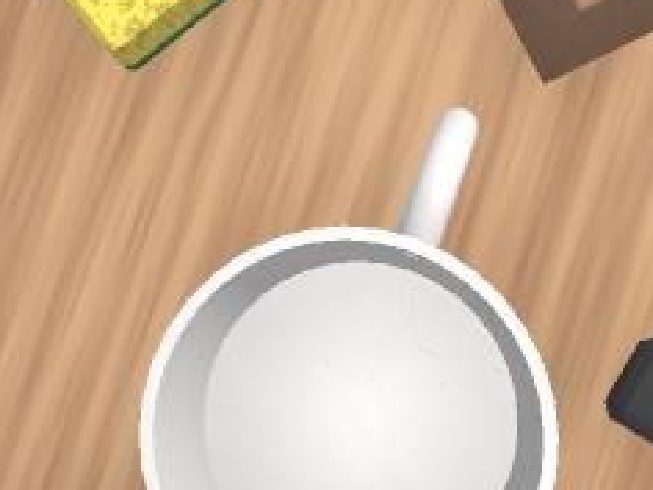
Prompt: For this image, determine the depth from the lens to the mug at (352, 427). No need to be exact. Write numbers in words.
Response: thirty-eight centimetres

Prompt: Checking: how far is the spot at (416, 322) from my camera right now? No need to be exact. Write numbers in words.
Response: thirty-eight centimetres

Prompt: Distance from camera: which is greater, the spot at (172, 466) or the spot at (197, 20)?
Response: the spot at (197, 20)

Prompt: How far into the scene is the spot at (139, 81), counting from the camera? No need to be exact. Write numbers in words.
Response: forty centimetres

